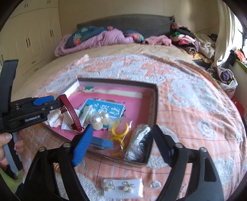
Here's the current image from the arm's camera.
### Which of the point at (175, 36) and the quilt at (192, 108) is the camera farther from?
the point at (175, 36)

### What distance is the silver packet at (138, 142) from the camera at?
about 15 centimeters

### From this vantage point, how far off is the box at (156, 108)?
about 20 centimeters

### does the point at (174, 61) sit closer to the lens than the point at (98, 113) does
Write 1 for yes and 0 for no.
0

